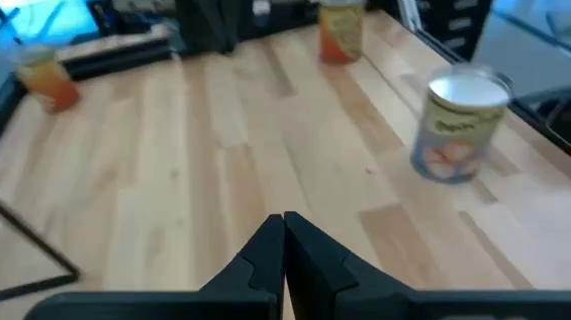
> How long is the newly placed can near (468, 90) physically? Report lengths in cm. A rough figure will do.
11cm end to end.
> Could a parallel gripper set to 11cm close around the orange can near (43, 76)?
yes
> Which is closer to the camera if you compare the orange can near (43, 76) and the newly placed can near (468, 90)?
Closer: the newly placed can
